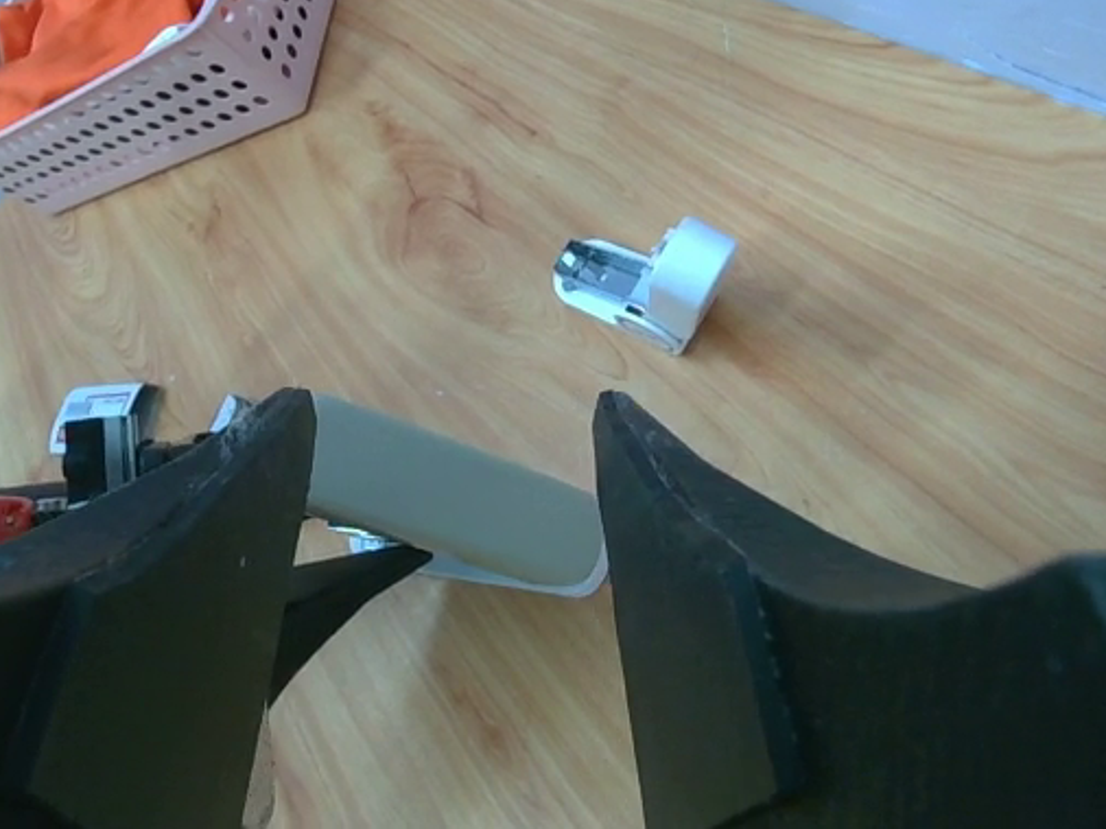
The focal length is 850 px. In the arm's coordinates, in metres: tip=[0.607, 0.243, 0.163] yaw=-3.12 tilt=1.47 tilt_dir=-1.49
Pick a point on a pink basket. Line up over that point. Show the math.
Pink basket: at (234, 75)
Spot straight below the gripper: (704, 589)
Error right in the picture ≈ -0.203 m
Error up in the picture ≈ 0.286 m
Picture right, in the arm's axes = (cos(yaw), sin(yaw)) = (cos(-3.12), sin(-3.12)) = (-1.000, -0.022)
Picture up, in the arm's axes = (-sin(yaw), cos(yaw)) = (0.022, -1.000)
Move = error right × picture right + error up × picture up = -0.203 × (-1.000, -0.022) + 0.286 × (0.022, -1.000) = (0.209, -0.282) m
New position = tip + move = (0.607, 0.243) + (0.209, -0.282) = (0.816, -0.039) m
Distance to move = √(0.209² + (-0.282)²) = 0.351 m
Already lined up (within 0.02 m)? 0.351 ≥ 0.02, so no
